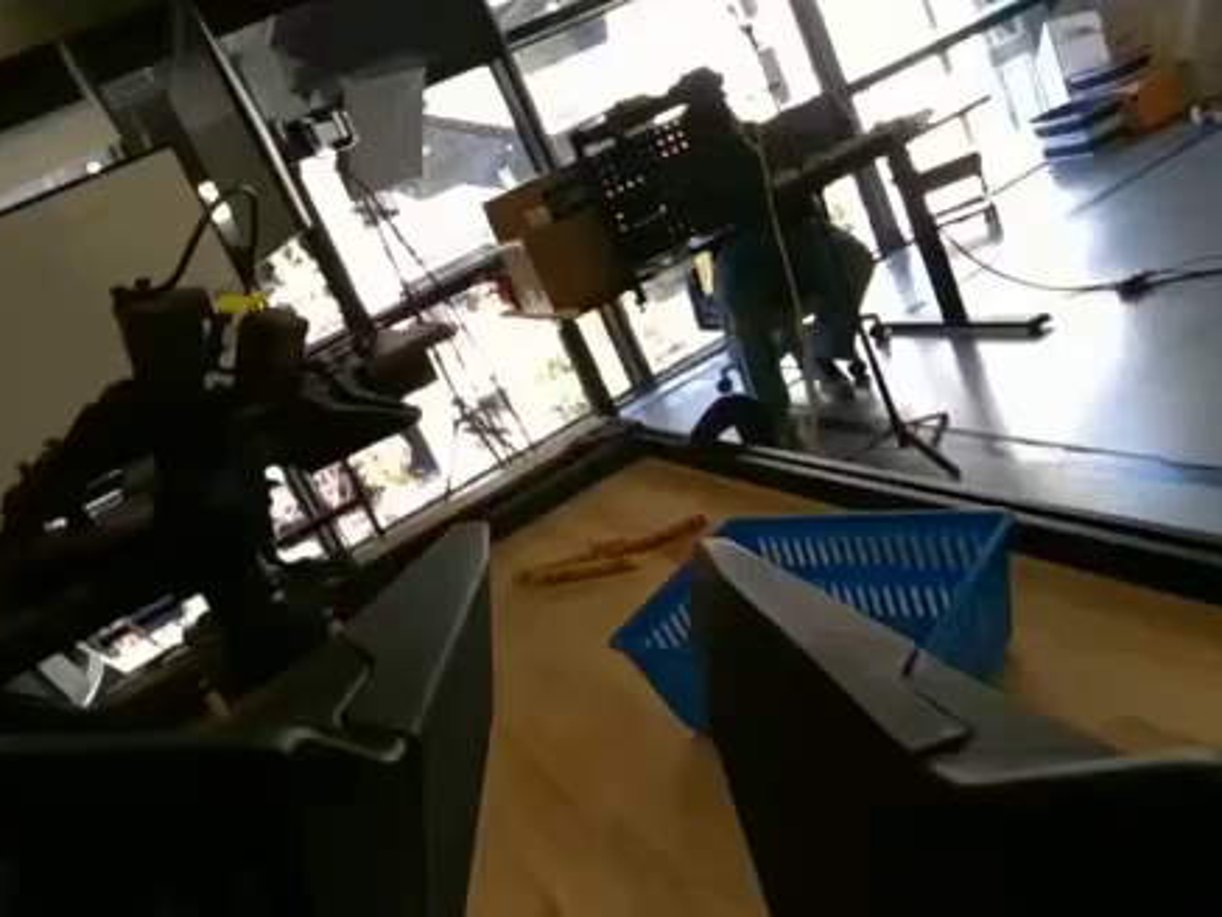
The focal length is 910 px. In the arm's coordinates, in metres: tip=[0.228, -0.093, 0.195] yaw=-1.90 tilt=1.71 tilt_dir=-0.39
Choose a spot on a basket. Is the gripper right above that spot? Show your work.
Basket: at (913, 566)
Spot straight below the gripper: below the image
Gap right in the image: about 0.106 m
Gap up in the image: about 0.291 m
Image right, in the arm's axes = (cos(yaw), sin(yaw)) = (cos(-1.90), sin(-1.90)) = (-0.323, -0.946)
Image up, in the arm's axes = (-sin(yaw), cos(yaw)) = (0.946, -0.323)
Move = gap right * image right + gap up * image up = 0.106 * (-0.323, -0.946) + 0.291 * (0.946, -0.323) = (0.241, -0.194) m
Goal = tip + move = (0.228, -0.093) + (0.241, -0.194) = (0.469, -0.287) m
Length of the move = sqrt(0.241^2 + (-0.194)^2) = 0.309 m
Lined up (within 0.02 m)? 0.309 >= 0.02, so no
